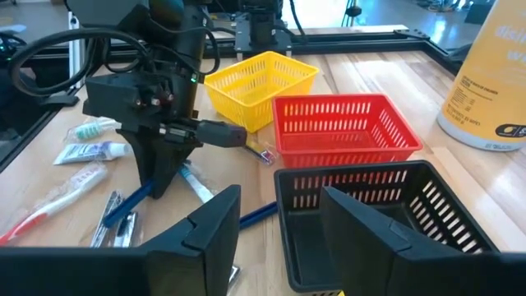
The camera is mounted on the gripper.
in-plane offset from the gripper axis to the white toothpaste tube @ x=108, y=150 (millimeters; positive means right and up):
[-207, -67]
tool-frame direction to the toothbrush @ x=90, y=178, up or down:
down
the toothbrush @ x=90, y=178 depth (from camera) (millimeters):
315
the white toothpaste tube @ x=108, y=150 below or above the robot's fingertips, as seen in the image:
above
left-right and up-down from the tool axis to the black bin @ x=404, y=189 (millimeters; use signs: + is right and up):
[132, -74]
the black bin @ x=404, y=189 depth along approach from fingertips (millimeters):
138
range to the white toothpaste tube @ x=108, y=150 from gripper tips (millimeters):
313
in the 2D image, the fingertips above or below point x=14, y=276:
above
